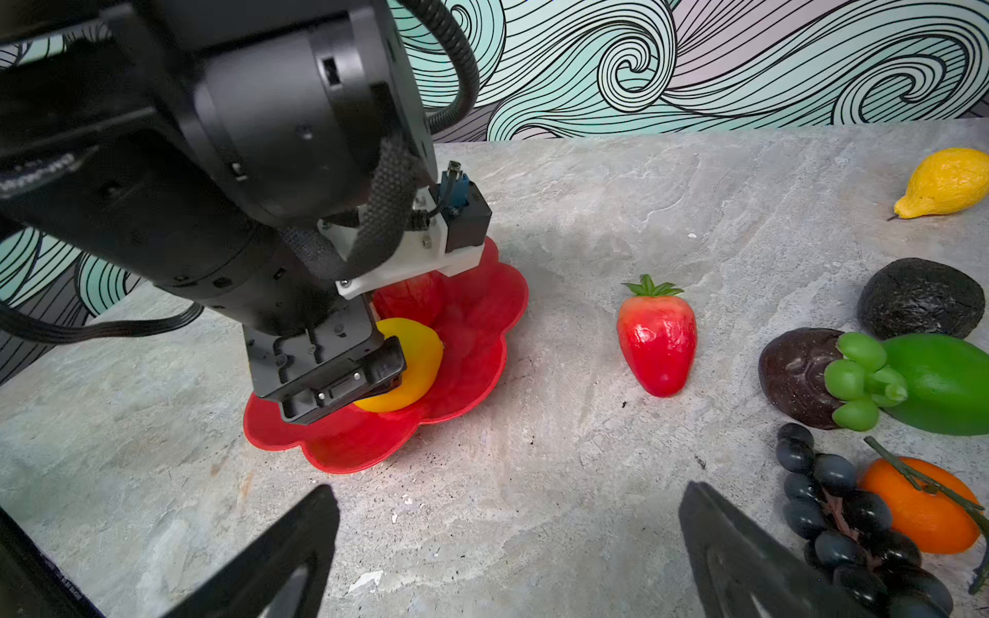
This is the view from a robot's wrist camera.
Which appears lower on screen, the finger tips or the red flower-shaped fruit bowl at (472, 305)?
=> the finger tips
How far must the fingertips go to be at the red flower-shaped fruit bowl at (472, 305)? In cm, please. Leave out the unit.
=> 27.3
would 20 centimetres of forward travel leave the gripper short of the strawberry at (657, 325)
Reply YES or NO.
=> NO
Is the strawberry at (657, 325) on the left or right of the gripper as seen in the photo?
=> right
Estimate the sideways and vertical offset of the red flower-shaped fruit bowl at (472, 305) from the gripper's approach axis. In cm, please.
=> 3.4 to the left and 7.6 down
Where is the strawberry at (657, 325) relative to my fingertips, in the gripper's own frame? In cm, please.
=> 11.3 to the right, 4.1 down and 16.0 forward
